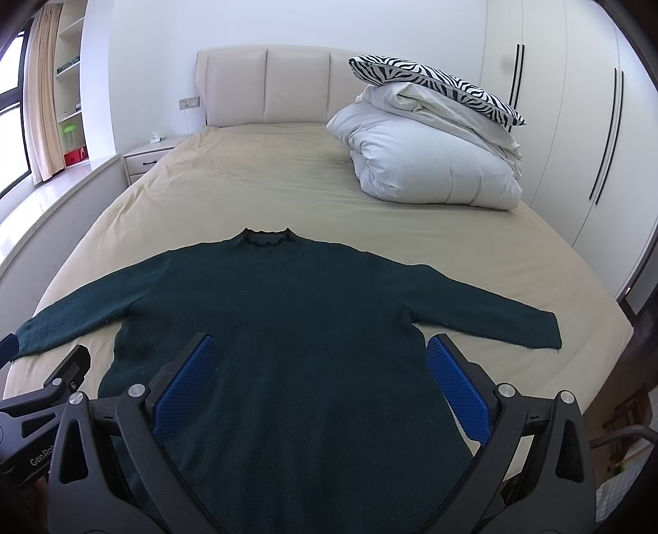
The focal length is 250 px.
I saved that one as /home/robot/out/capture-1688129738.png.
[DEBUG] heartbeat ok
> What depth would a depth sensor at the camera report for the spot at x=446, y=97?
It's 26.3 inches away.
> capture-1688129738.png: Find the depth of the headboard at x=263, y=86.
Roughly 59.7 inches.
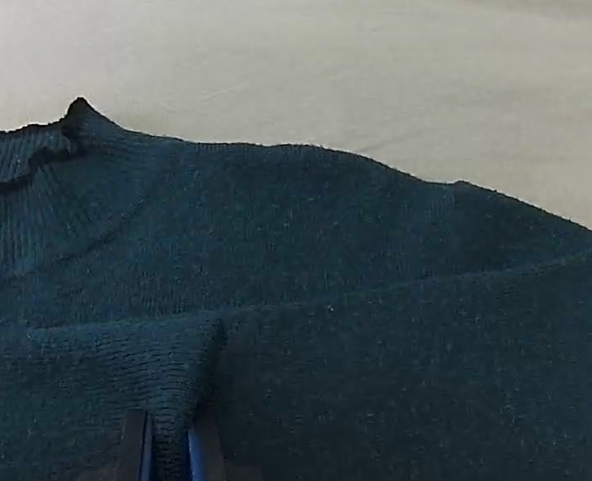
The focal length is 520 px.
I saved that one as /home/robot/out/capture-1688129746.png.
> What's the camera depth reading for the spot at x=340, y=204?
That's 7.8 inches.
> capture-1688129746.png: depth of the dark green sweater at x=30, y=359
I'd say 6.2 inches.
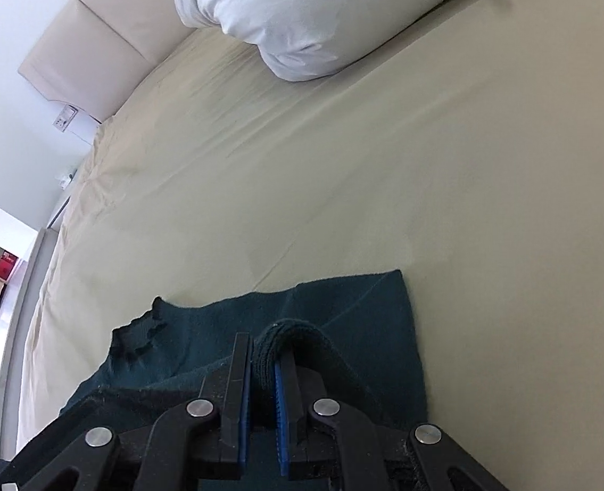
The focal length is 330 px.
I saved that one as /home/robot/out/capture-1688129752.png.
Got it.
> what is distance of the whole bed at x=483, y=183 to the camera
Roughly 8.4 inches.
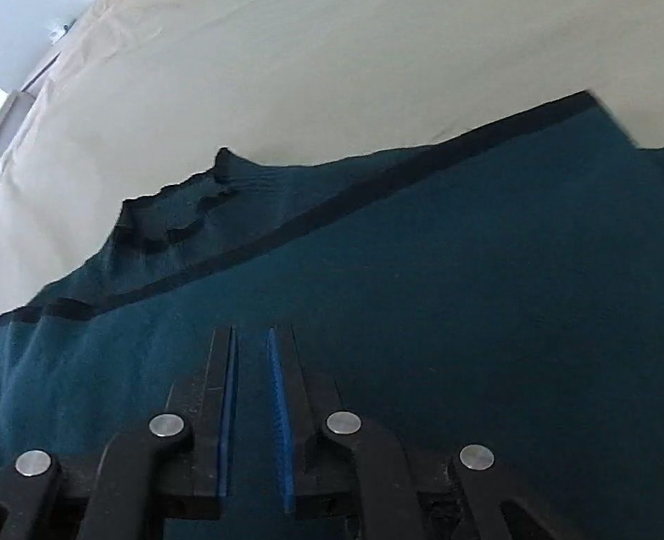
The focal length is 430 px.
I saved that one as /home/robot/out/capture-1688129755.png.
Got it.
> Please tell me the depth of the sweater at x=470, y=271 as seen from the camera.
It's roughly 6.1 inches from the lens.
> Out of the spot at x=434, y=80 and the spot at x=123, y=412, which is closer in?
The spot at x=123, y=412, I think.
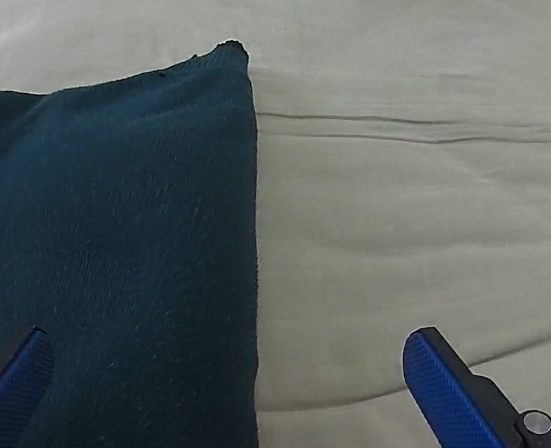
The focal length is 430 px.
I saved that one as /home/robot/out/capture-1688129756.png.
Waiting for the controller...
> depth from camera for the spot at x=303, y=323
Somewhere near 8.2 inches.
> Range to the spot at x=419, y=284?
Somewhere near 9.0 inches.
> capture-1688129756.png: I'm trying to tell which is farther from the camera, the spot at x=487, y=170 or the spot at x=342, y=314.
It would be the spot at x=487, y=170.
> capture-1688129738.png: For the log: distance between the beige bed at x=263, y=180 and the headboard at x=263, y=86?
The distance is about 52.2 inches.
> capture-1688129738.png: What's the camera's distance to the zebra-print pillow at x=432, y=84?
The camera is 25.4 inches from the zebra-print pillow at x=432, y=84.
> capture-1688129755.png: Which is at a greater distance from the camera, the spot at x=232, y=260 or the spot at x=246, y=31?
That's the spot at x=246, y=31.
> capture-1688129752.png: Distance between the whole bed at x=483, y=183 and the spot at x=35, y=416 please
I get 28.8 inches.
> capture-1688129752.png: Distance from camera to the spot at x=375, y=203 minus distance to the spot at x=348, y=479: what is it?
The gap is 8.4 inches.
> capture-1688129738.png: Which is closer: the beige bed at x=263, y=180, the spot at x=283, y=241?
The spot at x=283, y=241.
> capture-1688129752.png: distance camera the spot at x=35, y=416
Depth: 15.3 inches.
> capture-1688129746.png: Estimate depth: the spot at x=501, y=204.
It's about 7.8 inches away.
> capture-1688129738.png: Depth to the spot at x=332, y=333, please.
I'd say 13.9 inches.
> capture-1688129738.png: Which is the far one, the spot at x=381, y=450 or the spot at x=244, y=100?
the spot at x=244, y=100
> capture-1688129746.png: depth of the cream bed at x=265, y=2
12.6 inches, roughly.
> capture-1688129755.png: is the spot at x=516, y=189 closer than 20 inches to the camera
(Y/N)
Y.
